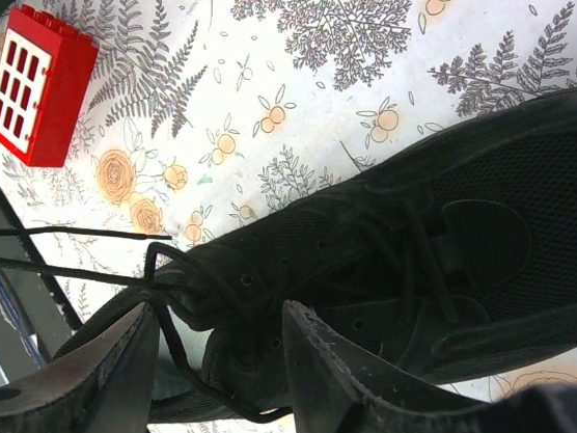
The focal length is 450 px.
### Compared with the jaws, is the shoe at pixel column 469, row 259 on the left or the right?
right

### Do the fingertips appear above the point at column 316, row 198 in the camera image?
no

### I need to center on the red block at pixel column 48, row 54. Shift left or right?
left

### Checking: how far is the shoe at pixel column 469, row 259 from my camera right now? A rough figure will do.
approx. 146 mm

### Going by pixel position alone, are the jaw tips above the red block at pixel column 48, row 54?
no

